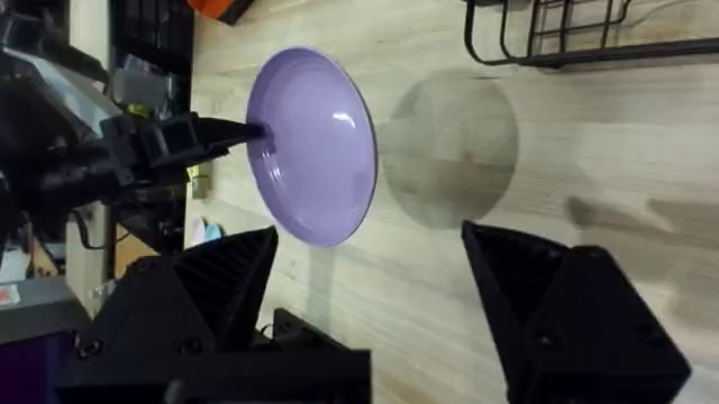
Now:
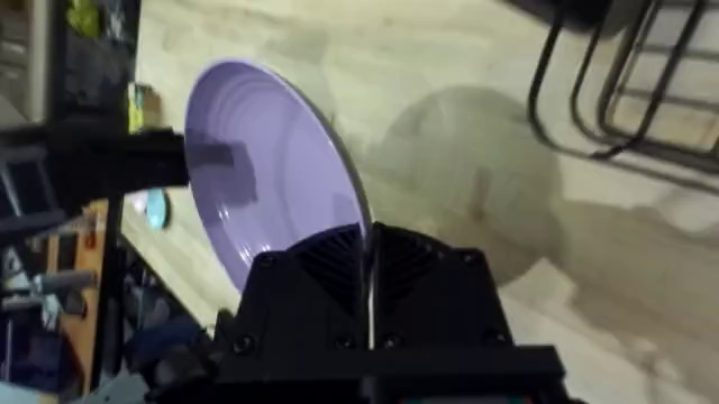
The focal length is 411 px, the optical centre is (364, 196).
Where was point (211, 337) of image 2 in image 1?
[274, 336]
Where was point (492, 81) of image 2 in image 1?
[457, 57]
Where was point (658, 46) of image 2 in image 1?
[556, 0]
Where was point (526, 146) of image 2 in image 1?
[489, 94]
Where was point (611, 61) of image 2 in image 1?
[530, 21]
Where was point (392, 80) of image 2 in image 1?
[388, 79]
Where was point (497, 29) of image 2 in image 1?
[453, 22]
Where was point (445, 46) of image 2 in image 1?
[421, 44]
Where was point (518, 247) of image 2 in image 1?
[499, 169]
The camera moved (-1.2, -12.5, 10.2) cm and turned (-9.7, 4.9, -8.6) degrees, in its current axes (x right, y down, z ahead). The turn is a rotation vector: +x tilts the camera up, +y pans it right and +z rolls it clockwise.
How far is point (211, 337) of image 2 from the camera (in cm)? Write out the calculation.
Same point in image 1: (274, 336)
Lens distortion: small
Without the rotation = (274, 336) rotated by (9.7, -4.9, 8.6) degrees = (226, 247)
Shift in y = 247 - 337 = -90 px
Pixels from centre = 247 - 196 = 51 px
Depth = (focal length · move down - pixels from centre · move ahead) / shift = (411 · (-12.5) - 51 · 10.2) / (-90) = (-5137.5 - 520.2) / (-90) = -5657.7 / (-90) = 62.9 cm
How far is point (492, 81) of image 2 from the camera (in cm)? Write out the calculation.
Same point in image 1: (457, 57)
Lens distortion: small
Without the rotation = (457, 57) rotated by (9.7, -4.9, 8.6) degrees = (452, -8)
Shift in y = -8 - 81 = -89 px
Pixels from centre = -8 - 196 = -204 px
Depth = (focal length · move down - pixels from centre · move ahead) / shift = (411 · (-12.5) - (-204) · 10.2) / (-89) = (-5137.5 - (-2080.8)) / (-89) = -3056.7 / (-89) = 34.3 cm
